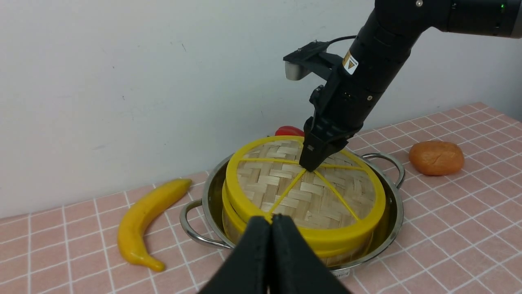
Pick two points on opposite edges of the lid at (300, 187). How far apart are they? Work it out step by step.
Actual size ≈ 21.2 cm
Edges: (229, 161), (380, 217)
Size in pixels = √((380 − 229)² + (217 − 161)²) = 161 px
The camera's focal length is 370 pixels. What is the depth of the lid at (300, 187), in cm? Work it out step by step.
Depth = focal length × actual size ÷ size in pixels = 370 × 21.2 ÷ 161 = 48.7 cm
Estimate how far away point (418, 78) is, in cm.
77.9
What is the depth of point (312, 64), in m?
0.42
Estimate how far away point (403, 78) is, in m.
0.76
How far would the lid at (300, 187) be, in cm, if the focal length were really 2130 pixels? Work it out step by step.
Depth = focal length × actual size ÷ size in pixels = 2130 × 21.2 ÷ 161 = 280.5 cm
